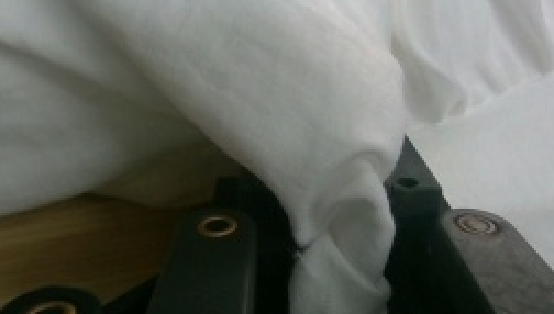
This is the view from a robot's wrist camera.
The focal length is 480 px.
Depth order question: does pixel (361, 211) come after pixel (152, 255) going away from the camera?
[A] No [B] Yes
A
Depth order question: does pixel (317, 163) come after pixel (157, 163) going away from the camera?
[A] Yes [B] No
B
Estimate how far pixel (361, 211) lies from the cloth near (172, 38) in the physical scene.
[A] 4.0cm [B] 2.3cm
A
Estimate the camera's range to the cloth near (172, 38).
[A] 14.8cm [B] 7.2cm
B
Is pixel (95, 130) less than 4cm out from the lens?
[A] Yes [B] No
B
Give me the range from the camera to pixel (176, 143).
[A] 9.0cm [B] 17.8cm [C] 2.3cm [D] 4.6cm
A
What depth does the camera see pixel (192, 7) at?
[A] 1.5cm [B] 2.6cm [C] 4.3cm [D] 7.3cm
D
